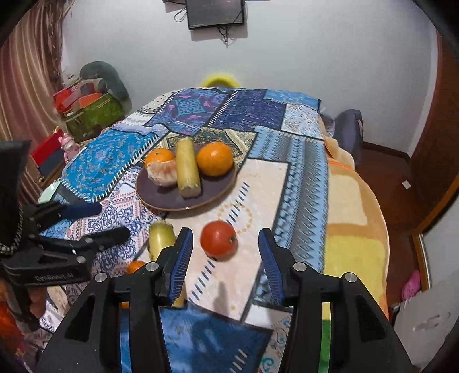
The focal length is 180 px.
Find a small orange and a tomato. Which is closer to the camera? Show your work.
Small orange: pixel (214, 158), depth ≈ 29.6 cm
Tomato: pixel (219, 241), depth ≈ 21.1 cm
Compare the depths: 21.1 < 29.6
Closer to the camera: tomato
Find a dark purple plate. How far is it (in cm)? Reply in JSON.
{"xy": [157, 197], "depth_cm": 29.6}
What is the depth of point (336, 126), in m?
1.125
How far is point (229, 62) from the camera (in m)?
1.062
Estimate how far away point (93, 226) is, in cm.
26.5
